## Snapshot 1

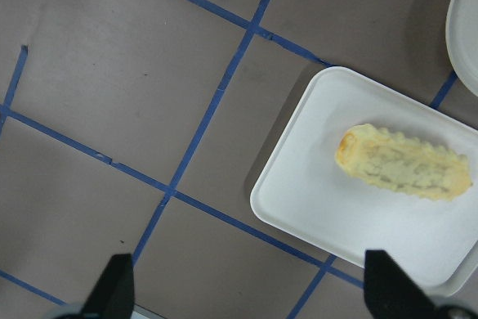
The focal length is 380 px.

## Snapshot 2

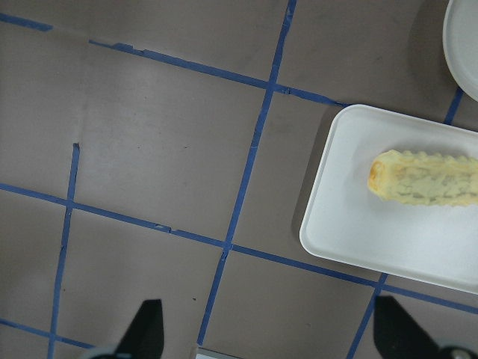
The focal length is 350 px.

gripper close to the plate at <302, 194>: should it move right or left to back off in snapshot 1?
left
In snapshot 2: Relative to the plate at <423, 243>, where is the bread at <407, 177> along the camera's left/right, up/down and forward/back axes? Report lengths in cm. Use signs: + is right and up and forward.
-5.3, 9.3, -6.2
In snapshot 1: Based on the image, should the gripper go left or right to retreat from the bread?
left
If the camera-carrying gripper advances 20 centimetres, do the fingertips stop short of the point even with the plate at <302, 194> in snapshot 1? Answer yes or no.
yes
